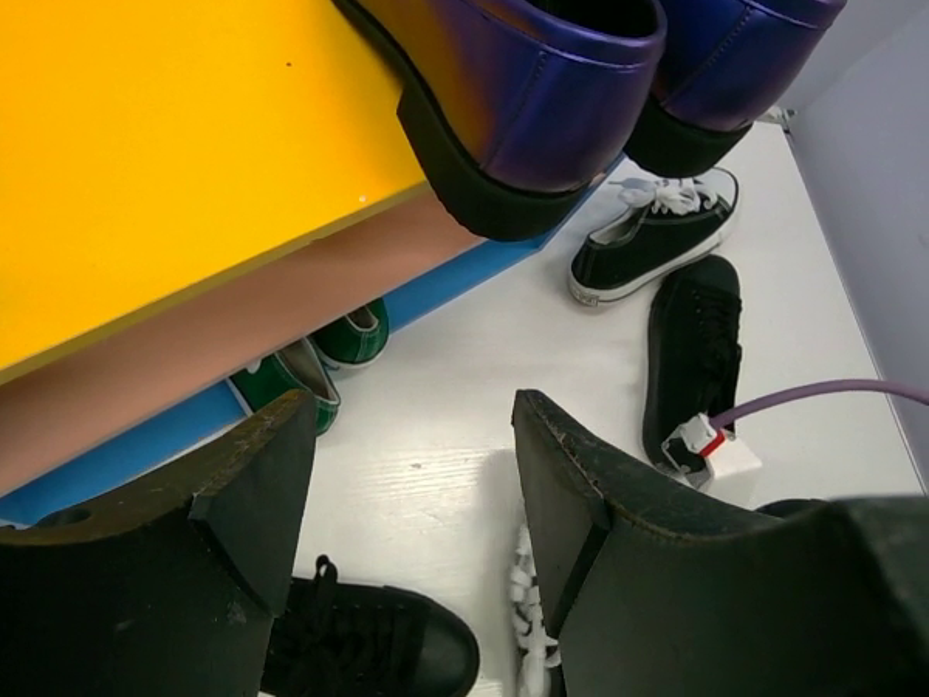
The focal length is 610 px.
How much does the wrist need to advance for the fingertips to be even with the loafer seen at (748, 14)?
7.4 in

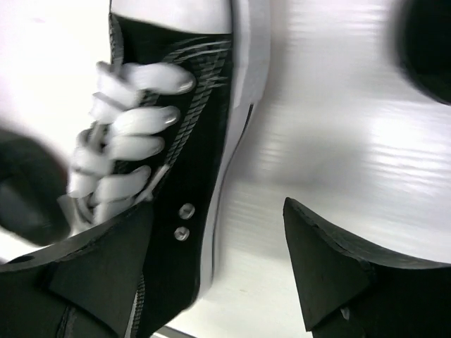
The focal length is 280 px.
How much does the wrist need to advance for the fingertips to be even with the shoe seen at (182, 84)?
0.8 in

